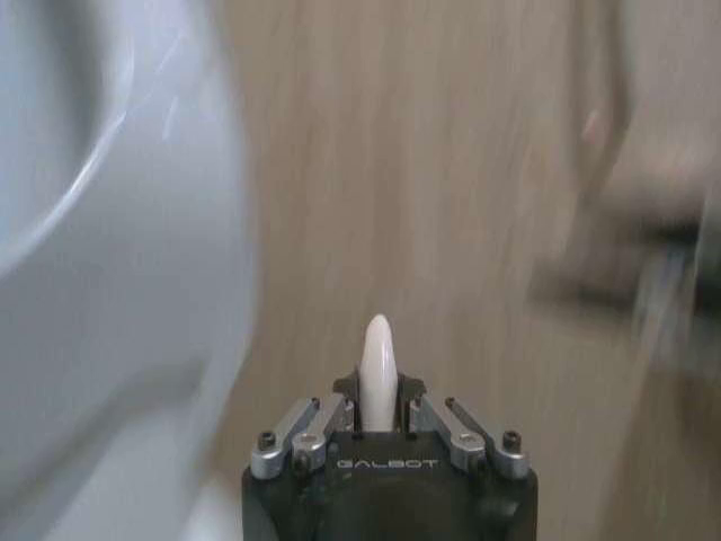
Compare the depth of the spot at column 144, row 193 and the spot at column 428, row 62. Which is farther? the spot at column 428, row 62
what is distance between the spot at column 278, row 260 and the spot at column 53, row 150 around 392 mm
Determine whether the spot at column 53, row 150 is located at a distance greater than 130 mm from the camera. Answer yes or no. yes
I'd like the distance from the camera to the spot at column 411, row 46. around 490 mm
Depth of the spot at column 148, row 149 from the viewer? around 180 mm
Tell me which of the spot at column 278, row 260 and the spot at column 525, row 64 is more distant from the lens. the spot at column 278, row 260
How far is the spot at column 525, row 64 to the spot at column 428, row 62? around 120 mm
